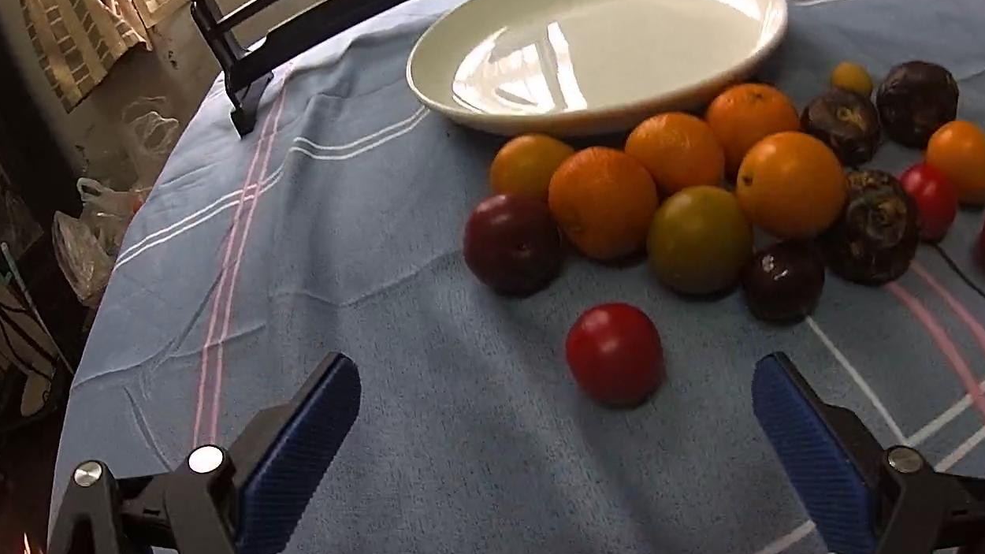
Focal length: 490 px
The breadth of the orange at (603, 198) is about 0.039 metres.
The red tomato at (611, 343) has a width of 0.029 metres.
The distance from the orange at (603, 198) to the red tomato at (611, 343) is 0.056 metres.
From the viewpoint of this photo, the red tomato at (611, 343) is 0.142 metres away.
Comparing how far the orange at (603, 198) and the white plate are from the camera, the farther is the white plate.
